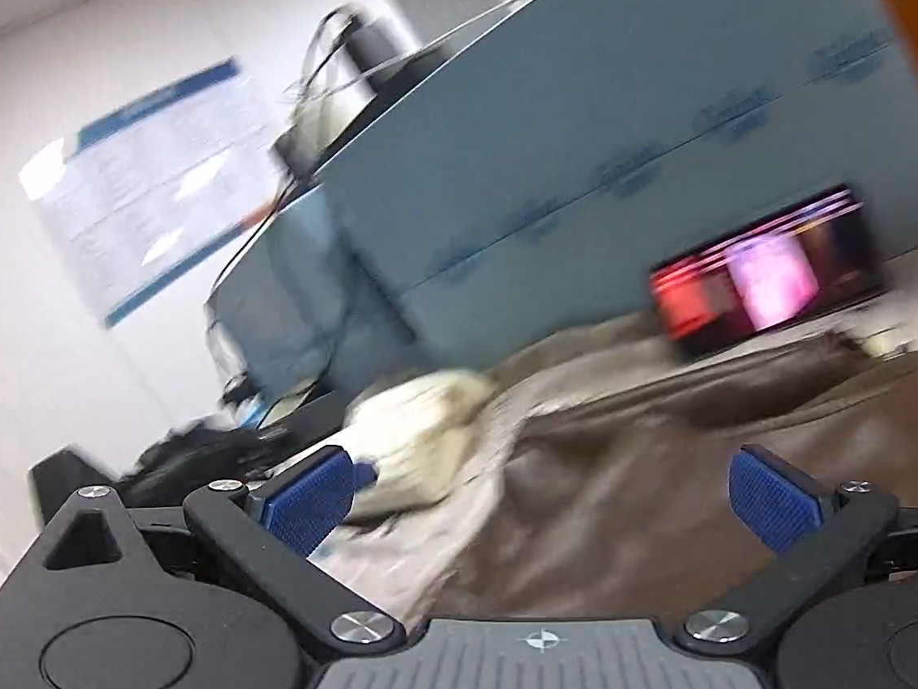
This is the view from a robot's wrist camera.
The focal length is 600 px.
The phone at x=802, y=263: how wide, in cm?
7.0 cm
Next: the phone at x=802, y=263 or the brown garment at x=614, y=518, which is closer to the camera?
The closer one is the brown garment.
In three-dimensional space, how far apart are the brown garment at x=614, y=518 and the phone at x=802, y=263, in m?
Roughly 0.202 m in a straight line.
